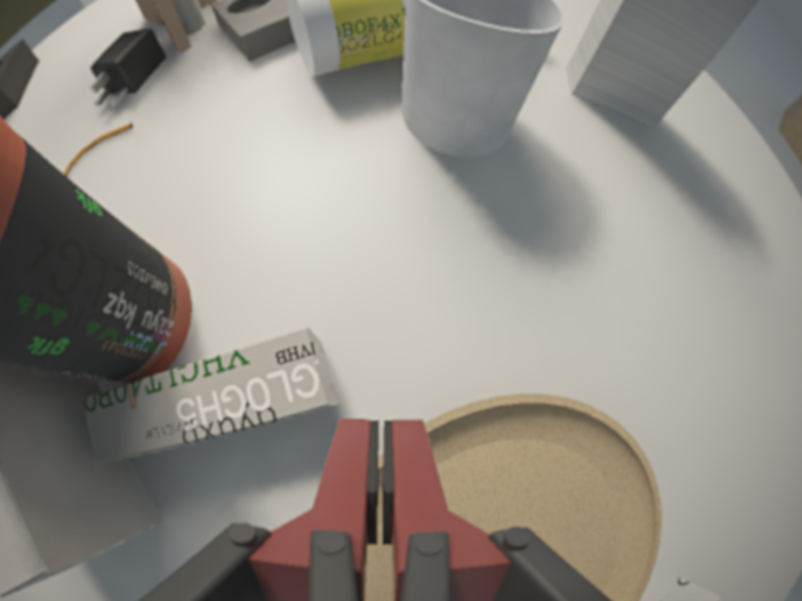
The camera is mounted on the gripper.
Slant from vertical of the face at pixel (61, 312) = 0 deg
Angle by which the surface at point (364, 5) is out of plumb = 38 deg
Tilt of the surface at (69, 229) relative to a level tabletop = 90 deg
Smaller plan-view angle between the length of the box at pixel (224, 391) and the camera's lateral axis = 18 deg
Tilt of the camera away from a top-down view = 16 deg
